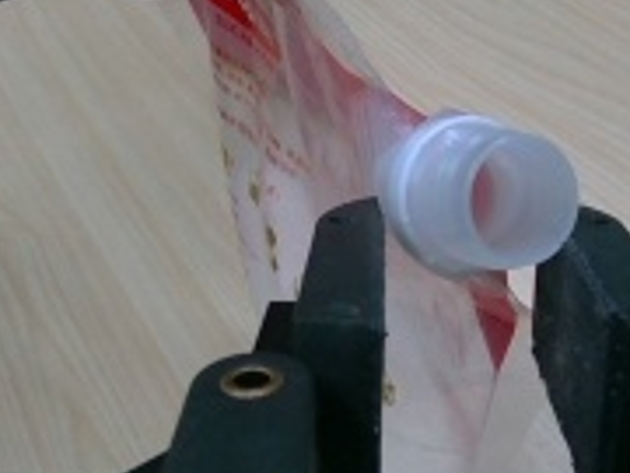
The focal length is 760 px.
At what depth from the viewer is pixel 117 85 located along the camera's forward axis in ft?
1.42

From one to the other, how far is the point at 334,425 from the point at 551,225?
0.102 feet

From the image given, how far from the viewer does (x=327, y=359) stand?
73 millimetres

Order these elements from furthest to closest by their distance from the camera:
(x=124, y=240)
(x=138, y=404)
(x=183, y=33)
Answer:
1. (x=183, y=33)
2. (x=124, y=240)
3. (x=138, y=404)

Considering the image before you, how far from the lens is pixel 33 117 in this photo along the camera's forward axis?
0.42 metres

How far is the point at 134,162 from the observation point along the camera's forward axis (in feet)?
1.28

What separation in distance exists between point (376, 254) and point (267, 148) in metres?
0.10

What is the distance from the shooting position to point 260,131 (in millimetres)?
186

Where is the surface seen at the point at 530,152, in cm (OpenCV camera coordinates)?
(2.3, -0.9, 7.8)

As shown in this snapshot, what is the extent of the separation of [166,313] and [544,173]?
0.874 feet

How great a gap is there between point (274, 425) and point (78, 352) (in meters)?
0.28

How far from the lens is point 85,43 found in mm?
462

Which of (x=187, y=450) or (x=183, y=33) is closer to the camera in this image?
(x=187, y=450)

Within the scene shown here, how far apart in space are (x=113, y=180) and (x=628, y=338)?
34.0 centimetres

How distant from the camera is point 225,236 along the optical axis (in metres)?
0.35

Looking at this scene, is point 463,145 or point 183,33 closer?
point 463,145

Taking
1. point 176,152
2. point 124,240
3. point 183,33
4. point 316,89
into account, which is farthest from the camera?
point 183,33

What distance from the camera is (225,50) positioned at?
0.18 m

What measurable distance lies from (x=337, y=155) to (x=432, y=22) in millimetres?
302

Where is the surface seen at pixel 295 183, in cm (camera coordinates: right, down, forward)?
(-0.4, -1.3, 18.2)

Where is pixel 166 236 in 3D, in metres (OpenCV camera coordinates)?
(-0.066, 0.000, 0.356)

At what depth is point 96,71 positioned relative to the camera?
0.44 metres

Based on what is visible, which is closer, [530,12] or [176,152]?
[176,152]
